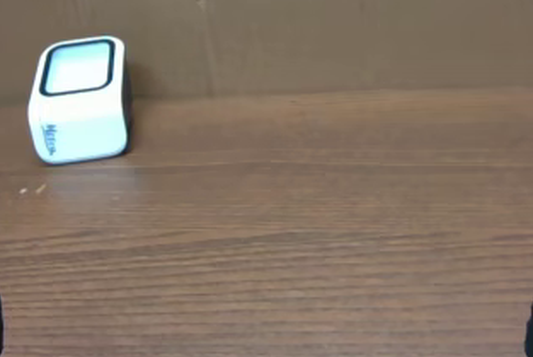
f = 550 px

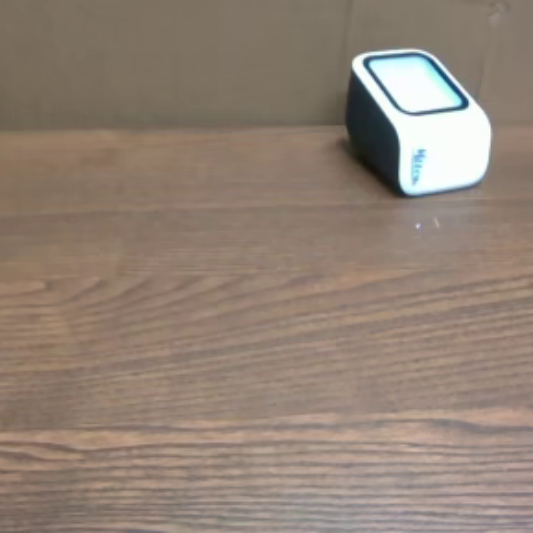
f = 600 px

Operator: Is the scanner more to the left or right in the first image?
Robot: Left
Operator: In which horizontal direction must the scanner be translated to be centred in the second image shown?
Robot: Left
